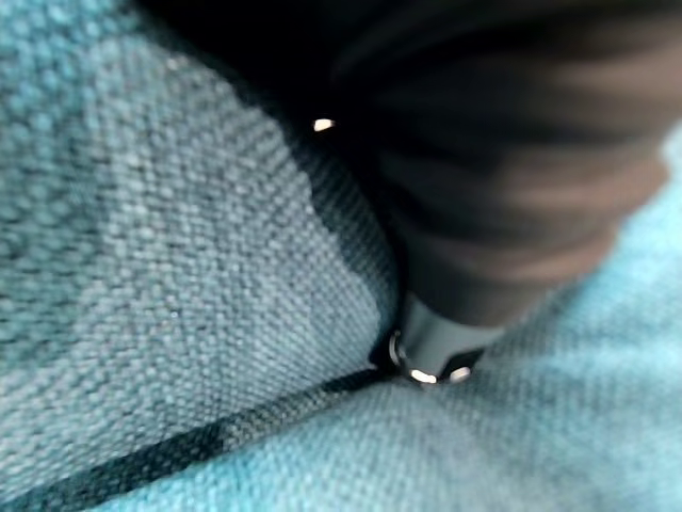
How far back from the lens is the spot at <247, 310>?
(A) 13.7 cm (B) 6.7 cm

B

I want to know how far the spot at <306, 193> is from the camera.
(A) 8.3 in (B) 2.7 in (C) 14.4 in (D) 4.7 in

B

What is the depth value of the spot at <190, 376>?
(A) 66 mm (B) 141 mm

A

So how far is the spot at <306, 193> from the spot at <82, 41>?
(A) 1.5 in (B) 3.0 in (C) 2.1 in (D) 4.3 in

A

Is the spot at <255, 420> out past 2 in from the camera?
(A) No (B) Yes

B

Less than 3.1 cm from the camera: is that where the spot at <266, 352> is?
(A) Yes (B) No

B

